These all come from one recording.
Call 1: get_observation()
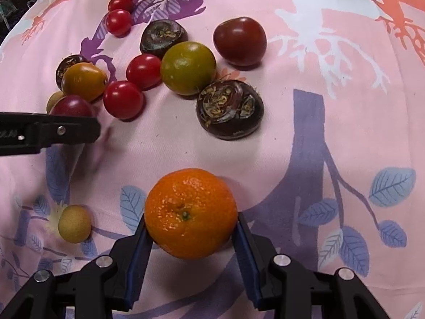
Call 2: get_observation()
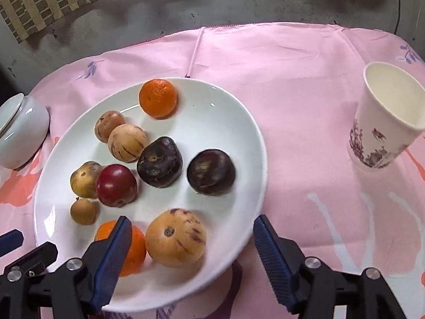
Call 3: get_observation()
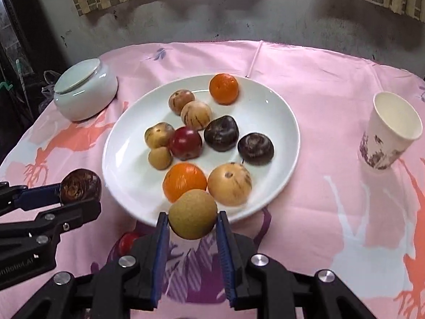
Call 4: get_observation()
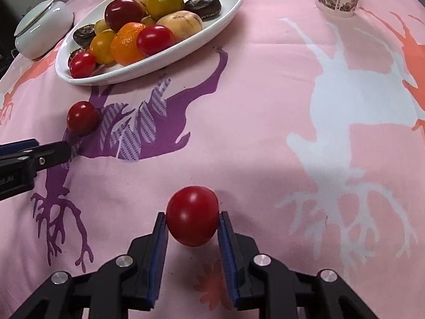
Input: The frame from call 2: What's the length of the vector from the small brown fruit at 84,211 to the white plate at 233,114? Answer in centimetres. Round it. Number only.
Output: 17
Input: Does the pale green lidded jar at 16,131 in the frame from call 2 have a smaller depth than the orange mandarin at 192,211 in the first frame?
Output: No.
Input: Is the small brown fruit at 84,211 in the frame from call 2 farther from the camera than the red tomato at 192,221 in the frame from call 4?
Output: Yes.
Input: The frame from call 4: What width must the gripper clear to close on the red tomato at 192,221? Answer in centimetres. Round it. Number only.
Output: 3
